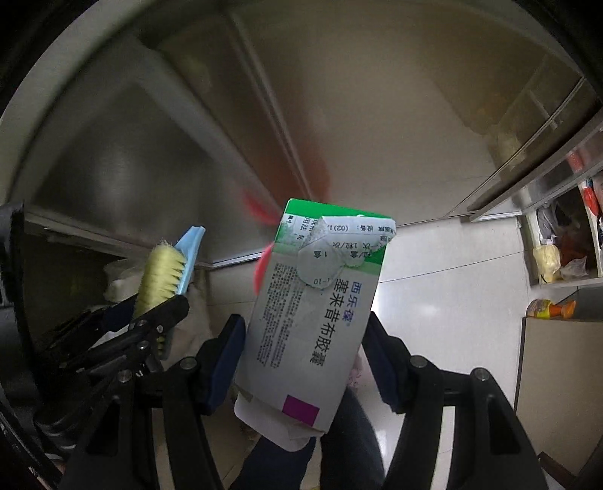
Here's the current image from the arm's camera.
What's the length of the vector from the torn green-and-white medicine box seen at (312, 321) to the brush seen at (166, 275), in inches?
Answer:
Roughly 4.7 inches
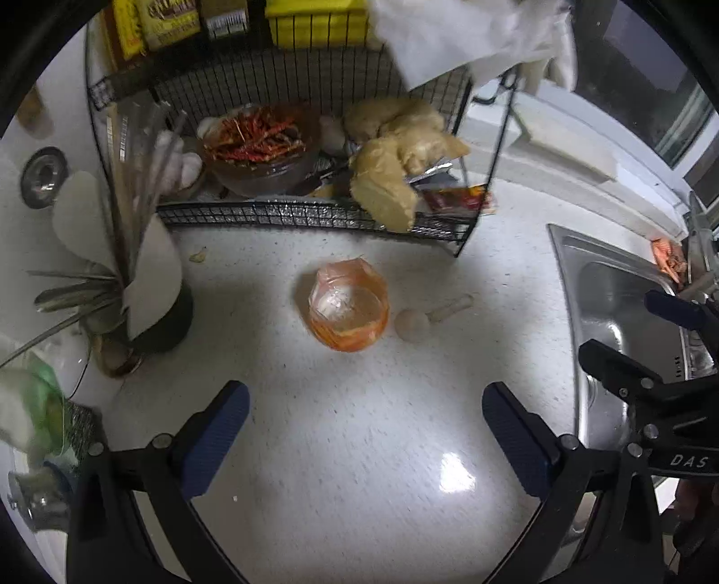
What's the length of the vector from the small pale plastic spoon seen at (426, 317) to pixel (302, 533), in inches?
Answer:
Roughly 9.2 inches
